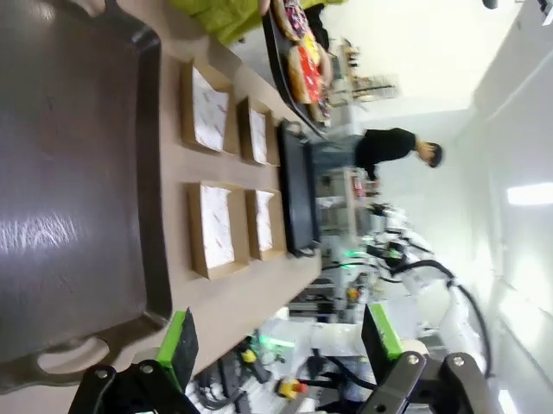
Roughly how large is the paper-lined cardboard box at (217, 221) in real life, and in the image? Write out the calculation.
Actual span ~ 15.5 cm
Opposite edges: (215, 182), (222, 276)
Span in pixels = sqrt((222 - 215)**2 + (276 - 182)**2) = 94 px
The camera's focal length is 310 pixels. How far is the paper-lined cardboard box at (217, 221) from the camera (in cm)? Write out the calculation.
Depth = focal length * actual span / span in pixels = 310 * 15.5 / 94 = 51.1 cm
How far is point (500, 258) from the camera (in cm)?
313.5
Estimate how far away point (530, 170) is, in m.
2.269
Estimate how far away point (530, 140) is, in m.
2.176
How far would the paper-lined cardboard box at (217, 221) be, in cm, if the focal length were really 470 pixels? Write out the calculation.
Depth = focal length * actual span / span in pixels = 470 * 15.5 / 94 = 77.5 cm
